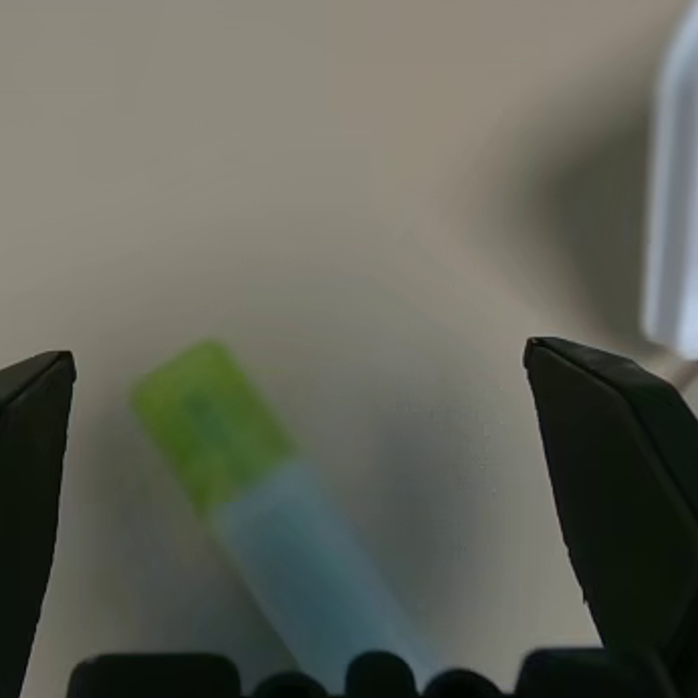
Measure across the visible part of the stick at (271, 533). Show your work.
True span ~ 2.6 cm
Endpoints: (229, 561), (327, 499)
Apparent span = sqrt((327 - 229)**2 + (561 - 499)**2) = 116 px
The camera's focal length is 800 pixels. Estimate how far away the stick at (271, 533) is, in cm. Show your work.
Depth = focal length * true span / apparent span = 800 * 2.6 / 116 = 17.9 cm
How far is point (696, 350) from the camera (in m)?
0.17
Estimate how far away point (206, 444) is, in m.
0.18
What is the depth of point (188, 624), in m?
0.18
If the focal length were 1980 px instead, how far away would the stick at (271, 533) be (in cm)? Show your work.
Depth = focal length * true span / apparent span = 1980 * 2.6 / 116 = 44.4 cm
